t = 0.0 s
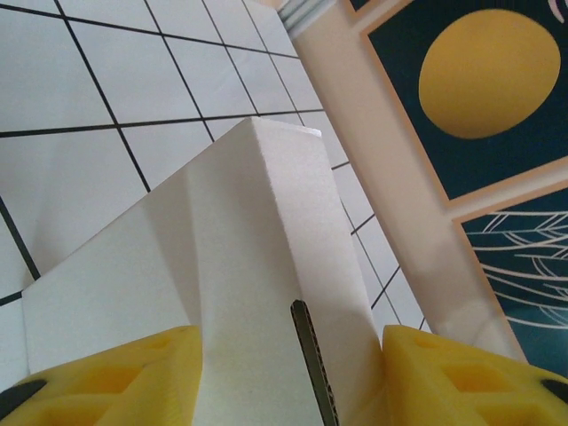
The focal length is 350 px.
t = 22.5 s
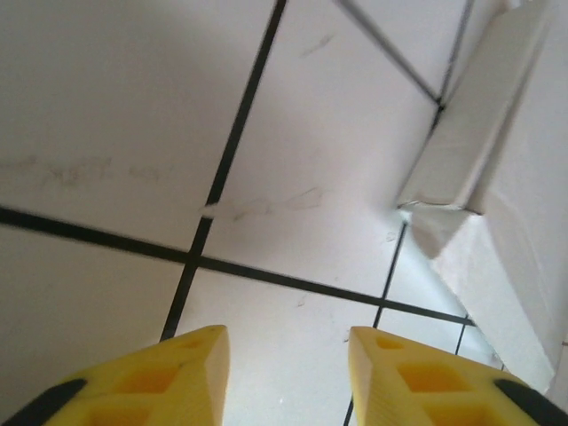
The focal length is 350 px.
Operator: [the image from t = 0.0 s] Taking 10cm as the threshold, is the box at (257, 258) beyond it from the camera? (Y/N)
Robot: N
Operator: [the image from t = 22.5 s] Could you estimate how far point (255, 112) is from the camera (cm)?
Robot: The distance from the camera to point (255, 112) is 10.8cm.
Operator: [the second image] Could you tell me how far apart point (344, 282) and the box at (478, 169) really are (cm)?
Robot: The straight-line distance between point (344, 282) and the box at (478, 169) is 7.2cm.
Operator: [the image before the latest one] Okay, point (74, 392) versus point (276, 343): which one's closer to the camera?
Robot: In the depth comparison of point (74, 392) and point (276, 343), the closer one is point (74, 392).
